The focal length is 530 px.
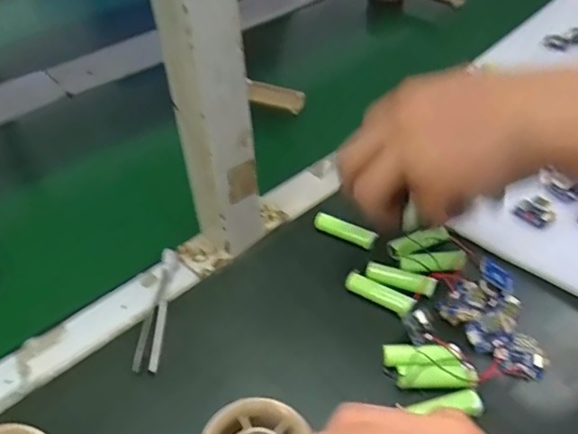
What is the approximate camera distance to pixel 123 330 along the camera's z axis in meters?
0.385

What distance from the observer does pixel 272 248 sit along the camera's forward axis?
0.447m

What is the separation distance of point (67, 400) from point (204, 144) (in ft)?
0.631

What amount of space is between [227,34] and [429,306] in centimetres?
24.1

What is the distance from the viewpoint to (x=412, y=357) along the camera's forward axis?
346 mm

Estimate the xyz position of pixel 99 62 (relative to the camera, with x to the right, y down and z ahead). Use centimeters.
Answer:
(-24.5, -19.9, 68.3)

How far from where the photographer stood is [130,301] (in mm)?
407

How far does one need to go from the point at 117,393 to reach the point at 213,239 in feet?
0.461

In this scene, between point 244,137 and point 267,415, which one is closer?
point 267,415

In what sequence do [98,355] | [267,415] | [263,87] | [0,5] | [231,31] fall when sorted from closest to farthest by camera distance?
[267,415]
[231,31]
[98,355]
[263,87]
[0,5]

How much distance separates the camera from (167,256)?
42.1 cm

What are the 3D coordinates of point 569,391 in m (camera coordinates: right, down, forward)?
(0.206, 0.128, 0.388)

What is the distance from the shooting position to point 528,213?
446mm

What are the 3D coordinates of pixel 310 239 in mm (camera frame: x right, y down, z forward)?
(18, 19, 446)

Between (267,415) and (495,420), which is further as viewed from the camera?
(495,420)

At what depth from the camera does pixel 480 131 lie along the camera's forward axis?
0.297m

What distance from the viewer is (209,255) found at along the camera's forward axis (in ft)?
1.418

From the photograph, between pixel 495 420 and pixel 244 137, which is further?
pixel 495 420

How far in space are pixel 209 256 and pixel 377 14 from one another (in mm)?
620

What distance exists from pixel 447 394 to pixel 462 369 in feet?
0.061

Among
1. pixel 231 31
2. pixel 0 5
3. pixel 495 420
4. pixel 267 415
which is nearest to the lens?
pixel 267 415

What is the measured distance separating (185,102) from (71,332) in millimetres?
190

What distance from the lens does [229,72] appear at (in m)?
0.347
